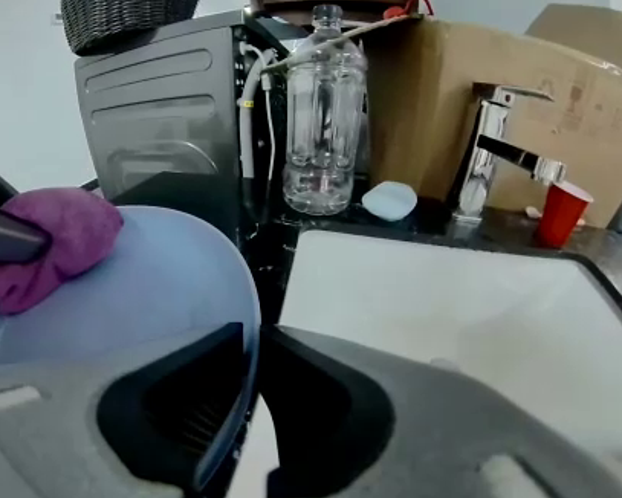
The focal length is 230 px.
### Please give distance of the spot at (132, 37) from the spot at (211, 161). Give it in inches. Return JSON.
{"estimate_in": 13.9}

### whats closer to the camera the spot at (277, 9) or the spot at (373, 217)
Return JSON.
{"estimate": "spot at (373, 217)"}

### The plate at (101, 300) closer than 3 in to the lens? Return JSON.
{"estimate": false}

